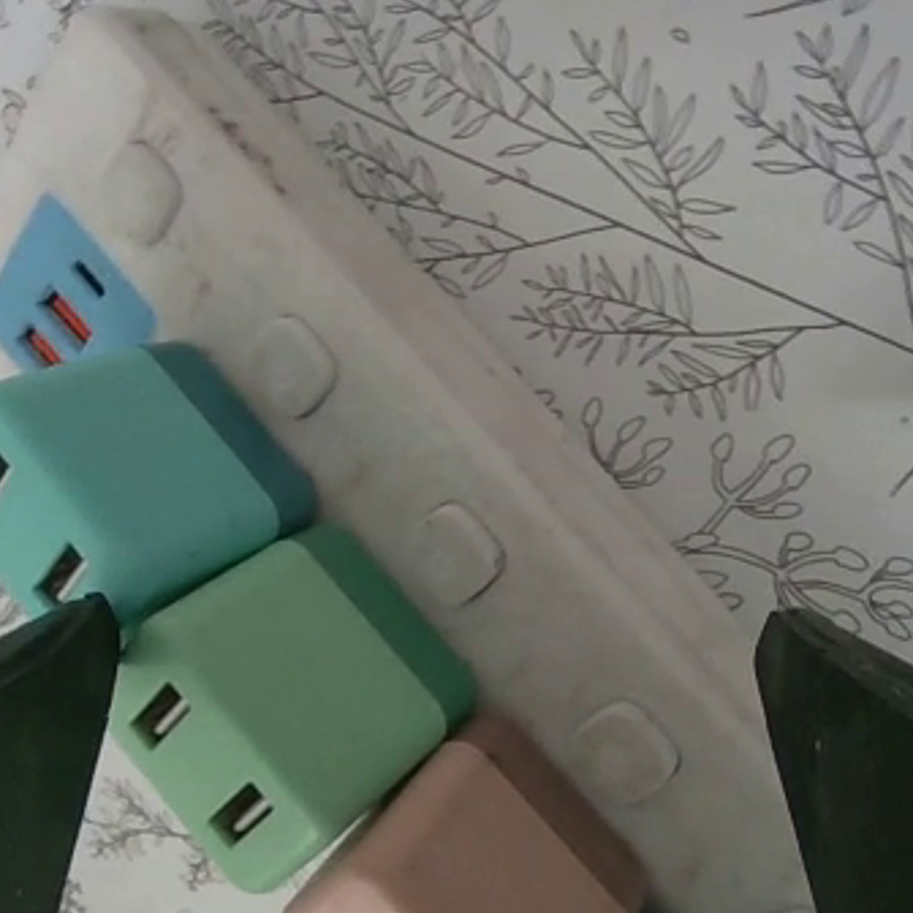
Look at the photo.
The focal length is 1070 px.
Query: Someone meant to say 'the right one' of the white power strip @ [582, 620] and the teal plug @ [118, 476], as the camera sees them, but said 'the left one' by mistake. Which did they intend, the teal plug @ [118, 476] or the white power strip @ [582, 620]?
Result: The white power strip.
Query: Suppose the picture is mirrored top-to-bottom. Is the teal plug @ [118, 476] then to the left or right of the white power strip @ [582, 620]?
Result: Left.
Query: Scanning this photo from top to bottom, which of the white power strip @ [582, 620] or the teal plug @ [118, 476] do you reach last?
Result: The white power strip.
